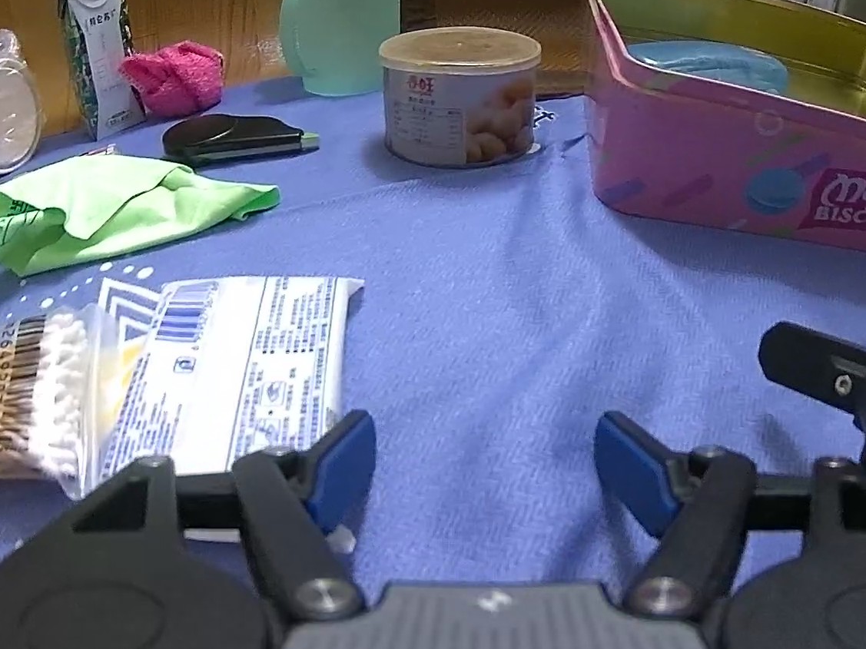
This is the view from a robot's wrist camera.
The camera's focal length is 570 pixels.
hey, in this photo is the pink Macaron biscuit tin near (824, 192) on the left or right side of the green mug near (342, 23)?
right
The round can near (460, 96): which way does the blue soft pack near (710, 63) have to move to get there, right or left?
left
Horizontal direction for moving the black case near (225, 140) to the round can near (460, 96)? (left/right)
right
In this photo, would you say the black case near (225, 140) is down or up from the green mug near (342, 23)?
down
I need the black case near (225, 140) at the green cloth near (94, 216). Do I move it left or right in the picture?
left
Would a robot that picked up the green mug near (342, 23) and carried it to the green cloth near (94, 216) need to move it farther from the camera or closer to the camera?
closer
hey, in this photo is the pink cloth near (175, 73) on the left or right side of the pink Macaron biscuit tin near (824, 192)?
left
